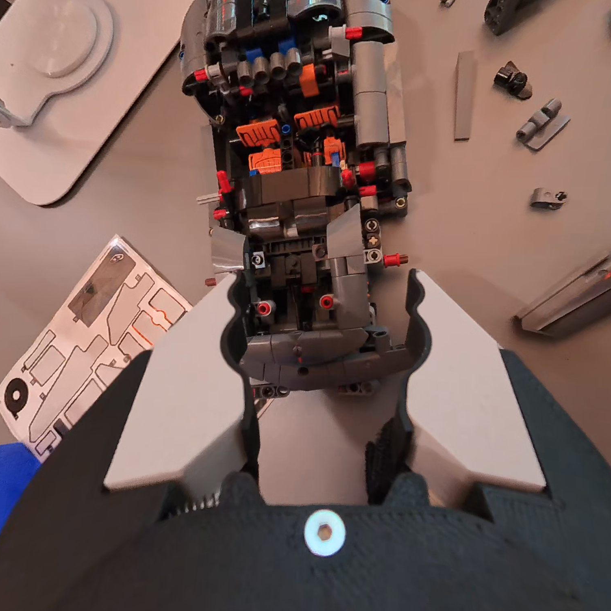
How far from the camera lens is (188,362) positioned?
0.287ft

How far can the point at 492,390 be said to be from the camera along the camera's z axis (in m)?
0.07

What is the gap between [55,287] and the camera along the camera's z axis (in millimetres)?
248

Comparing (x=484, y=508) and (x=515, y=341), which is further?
(x=515, y=341)

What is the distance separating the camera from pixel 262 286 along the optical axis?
17.3cm

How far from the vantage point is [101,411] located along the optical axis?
7.6cm

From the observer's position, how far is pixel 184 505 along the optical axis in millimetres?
65

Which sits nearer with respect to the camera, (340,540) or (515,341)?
(340,540)

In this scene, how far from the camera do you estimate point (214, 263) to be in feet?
0.53

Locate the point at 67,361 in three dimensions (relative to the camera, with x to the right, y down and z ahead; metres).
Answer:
(-0.162, 0.038, 0.237)

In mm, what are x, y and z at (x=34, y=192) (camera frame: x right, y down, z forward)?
(-202, -85, 260)

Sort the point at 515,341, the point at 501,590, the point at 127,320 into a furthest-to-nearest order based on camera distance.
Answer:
1. the point at 127,320
2. the point at 515,341
3. the point at 501,590

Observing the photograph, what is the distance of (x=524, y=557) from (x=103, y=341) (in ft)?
0.82

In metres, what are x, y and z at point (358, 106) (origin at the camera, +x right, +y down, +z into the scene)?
(0.026, -0.095, 0.154)

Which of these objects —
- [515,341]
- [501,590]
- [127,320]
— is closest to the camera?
[501,590]

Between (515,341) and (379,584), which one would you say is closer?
(379,584)

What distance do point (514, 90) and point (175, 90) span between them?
22.3 cm

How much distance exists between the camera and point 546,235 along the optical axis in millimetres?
164

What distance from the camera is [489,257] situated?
0.561ft

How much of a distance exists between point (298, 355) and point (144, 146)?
199mm

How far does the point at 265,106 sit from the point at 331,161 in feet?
0.18

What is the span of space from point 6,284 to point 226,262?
21.1cm
